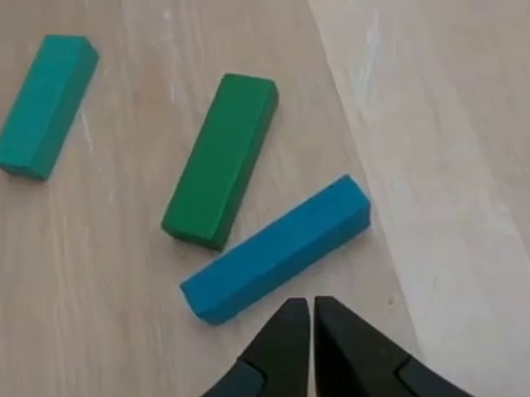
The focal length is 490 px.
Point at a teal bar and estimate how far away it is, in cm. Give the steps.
Pixel: (42, 85)
Endpoints: (17, 92), (73, 116)
Span in pixels = √((73 - 17)² + (116 - 92)²) = 61 px
Actual span ≈ 2.8 cm
Distance = focal length · actual span / span in pixels = 490 · 2.8 / 61 = 22.5 cm
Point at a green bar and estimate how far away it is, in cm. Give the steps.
Pixel: (222, 159)
Endpoints: (189, 243), (253, 76)
Span in pixels = √((253 - 189)² + (243 - 76)²) = 179 px
Actual span ≈ 7.6 cm
Distance = focal length · actual span / span in pixels = 490 · 7.6 / 179 = 20.8 cm
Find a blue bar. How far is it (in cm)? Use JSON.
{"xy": [277, 249], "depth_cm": 16.9}
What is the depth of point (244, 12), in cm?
23.7
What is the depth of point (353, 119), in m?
0.205
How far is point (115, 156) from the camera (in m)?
0.223
